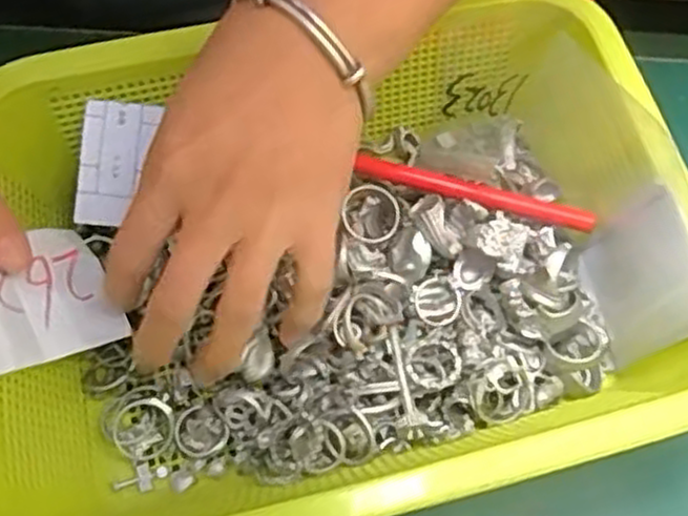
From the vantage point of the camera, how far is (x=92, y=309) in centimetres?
31.5

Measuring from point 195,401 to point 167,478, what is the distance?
31 mm

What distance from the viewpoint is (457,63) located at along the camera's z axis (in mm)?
351

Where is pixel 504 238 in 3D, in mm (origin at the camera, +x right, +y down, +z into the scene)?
(67, -9, 319)

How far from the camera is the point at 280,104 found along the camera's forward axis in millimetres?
263

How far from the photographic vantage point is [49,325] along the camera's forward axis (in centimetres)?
29.8

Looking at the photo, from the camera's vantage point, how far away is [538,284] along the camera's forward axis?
31.1 centimetres

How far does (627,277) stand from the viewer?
0.316 meters

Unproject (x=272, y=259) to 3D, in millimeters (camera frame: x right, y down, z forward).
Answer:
(-24, 0, 272)

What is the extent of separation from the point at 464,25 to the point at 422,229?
9.3 cm

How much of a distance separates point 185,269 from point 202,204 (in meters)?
0.023

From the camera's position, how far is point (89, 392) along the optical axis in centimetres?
32.4

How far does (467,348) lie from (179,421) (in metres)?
0.117

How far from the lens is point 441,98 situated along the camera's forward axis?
361 millimetres

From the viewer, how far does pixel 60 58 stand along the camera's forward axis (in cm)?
30.8

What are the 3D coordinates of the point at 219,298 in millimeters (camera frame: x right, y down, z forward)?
(-42, 13, 272)

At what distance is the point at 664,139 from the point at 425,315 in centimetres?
12.0

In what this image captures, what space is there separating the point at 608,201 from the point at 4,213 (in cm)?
23.3
